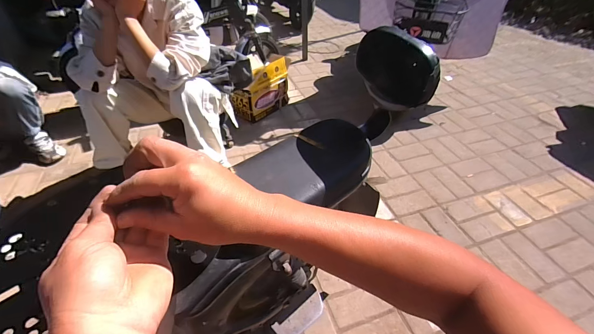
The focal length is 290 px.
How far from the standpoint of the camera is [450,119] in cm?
154.1

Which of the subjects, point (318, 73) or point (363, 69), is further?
point (318, 73)

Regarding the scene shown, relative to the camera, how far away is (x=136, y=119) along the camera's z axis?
115.6cm

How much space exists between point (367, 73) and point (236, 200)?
409 millimetres

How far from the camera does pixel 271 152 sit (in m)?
0.525

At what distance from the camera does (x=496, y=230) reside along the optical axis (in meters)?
1.073

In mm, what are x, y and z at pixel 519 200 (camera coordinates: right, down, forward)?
(880, 131, 1155)

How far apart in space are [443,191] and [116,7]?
1.307m

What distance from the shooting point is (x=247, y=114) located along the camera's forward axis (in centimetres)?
160.5

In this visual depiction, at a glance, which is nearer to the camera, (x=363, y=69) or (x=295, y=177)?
(x=295, y=177)

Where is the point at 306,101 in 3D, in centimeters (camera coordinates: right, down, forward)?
(6.0, -40.1, 179.8)

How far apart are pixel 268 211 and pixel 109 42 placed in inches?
35.75

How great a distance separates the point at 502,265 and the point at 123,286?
1162 mm

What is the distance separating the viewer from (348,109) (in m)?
1.611

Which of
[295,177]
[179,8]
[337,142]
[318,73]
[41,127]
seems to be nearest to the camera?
[295,177]

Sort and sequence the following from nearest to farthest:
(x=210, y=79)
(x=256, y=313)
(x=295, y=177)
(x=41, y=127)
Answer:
(x=295, y=177) → (x=256, y=313) → (x=210, y=79) → (x=41, y=127)

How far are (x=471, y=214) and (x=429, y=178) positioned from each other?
22.2cm

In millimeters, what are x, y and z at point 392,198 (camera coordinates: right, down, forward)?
(396, 130, 1211)

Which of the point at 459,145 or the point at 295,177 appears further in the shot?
the point at 459,145

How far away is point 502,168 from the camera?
1.300m

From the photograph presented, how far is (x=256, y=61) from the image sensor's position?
1699 millimetres

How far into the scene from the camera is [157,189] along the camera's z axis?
227 mm

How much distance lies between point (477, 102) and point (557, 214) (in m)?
0.854
